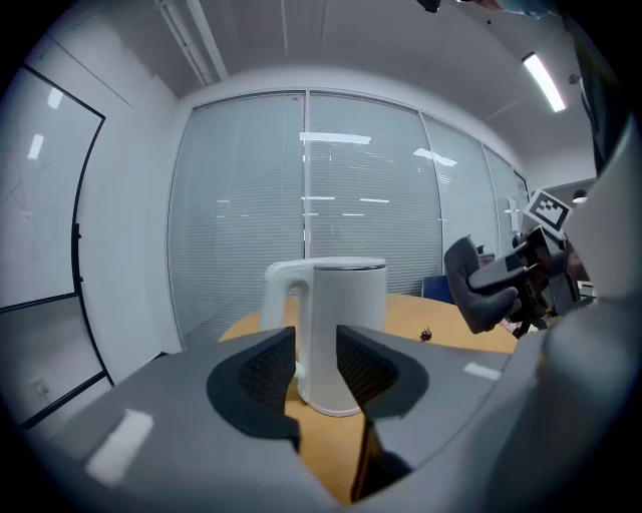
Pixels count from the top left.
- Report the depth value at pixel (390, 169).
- 996 mm
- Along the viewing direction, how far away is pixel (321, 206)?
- 965 mm
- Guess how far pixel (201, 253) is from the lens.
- 897 mm
